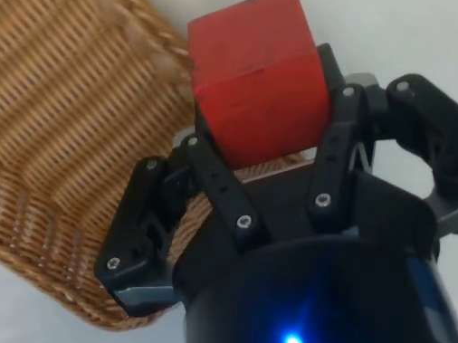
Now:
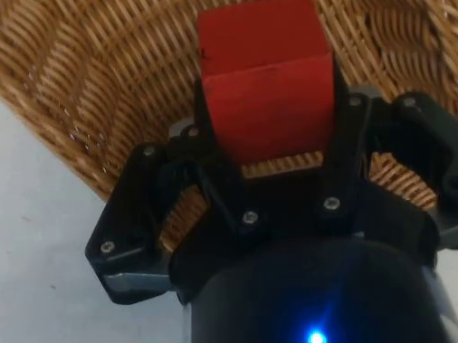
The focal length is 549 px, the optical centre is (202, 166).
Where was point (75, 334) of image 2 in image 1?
out of view
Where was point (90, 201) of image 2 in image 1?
out of view
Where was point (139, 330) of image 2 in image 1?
out of view
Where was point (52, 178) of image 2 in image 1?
out of view
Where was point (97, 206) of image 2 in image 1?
out of view
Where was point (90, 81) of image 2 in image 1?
out of view
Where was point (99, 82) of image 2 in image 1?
out of view
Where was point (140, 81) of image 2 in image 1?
out of view
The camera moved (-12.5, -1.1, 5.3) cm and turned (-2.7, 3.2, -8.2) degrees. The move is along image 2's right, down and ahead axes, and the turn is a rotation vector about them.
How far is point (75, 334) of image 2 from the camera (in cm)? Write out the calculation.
Same point in image 1: out of view, so can't triangulate
Depth ≈ 45.2 cm
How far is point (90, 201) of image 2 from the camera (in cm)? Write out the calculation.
Same point in image 1: out of view, so can't triangulate
Depth ≈ 36.9 cm
